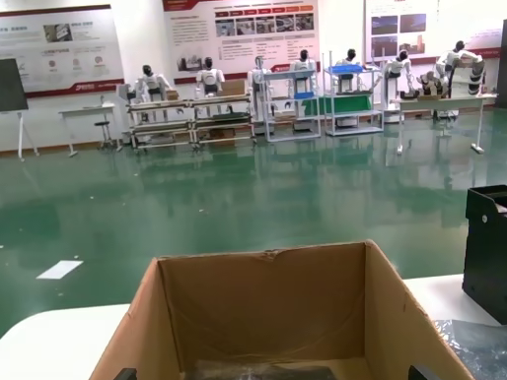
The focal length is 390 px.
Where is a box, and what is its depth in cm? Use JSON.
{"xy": [333, 306], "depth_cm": 44.6}
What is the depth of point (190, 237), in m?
3.069
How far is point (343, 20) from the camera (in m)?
6.611
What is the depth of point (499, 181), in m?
3.459
